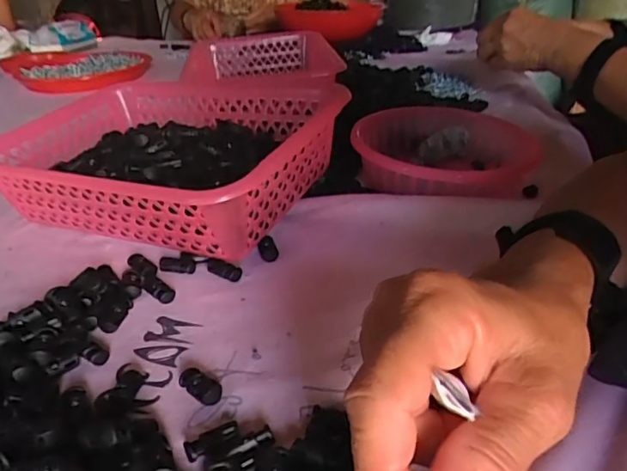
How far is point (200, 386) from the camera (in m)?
0.30
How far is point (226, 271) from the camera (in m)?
0.41
